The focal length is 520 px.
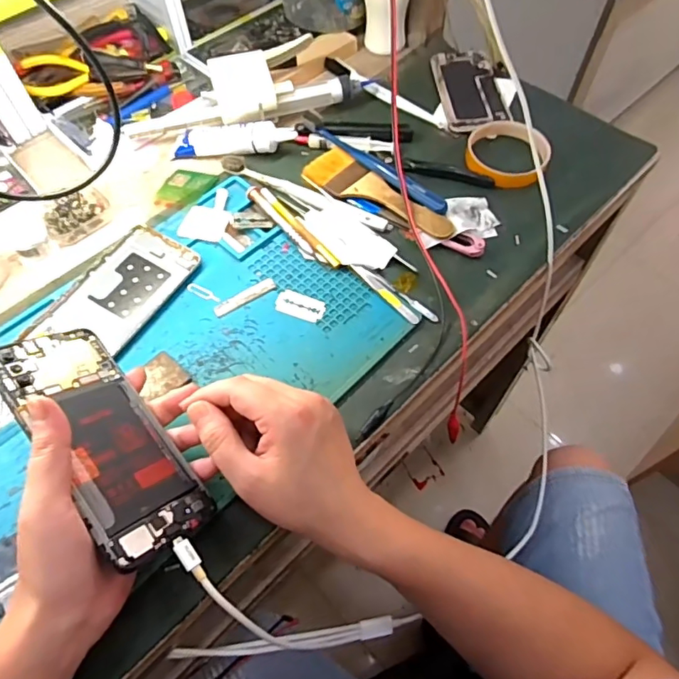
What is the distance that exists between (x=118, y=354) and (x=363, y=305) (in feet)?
0.675

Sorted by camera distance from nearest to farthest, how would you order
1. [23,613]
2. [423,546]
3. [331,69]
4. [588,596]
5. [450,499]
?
[23,613], [423,546], [588,596], [331,69], [450,499]

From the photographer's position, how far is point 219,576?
0.342m

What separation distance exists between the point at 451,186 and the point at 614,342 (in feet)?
2.962

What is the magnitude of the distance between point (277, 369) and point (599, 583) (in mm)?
429

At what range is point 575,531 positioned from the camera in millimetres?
591

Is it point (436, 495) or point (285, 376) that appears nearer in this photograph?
point (285, 376)

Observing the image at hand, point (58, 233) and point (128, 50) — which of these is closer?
point (58, 233)

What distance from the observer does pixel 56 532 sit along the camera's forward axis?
270 millimetres

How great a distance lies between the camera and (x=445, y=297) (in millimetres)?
441

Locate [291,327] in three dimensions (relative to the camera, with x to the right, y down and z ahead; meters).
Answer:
(-0.040, -0.010, 0.437)

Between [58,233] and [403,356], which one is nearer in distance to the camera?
[403,356]

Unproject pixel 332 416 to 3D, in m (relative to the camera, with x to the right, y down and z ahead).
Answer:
(-0.005, 0.050, 0.341)

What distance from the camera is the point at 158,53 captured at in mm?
616

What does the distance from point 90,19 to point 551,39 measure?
866 millimetres

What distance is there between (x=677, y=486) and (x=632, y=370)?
273 mm

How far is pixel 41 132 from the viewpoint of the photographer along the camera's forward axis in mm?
574

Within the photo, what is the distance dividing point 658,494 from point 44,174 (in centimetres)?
124.4

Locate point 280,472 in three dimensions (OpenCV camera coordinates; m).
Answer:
(-0.035, 0.080, 0.312)

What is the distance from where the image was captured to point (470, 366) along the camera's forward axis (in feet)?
1.924

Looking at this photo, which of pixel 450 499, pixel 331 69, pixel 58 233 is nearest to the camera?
pixel 58 233

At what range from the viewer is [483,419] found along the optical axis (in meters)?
1.159

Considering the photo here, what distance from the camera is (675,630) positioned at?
1.008 meters
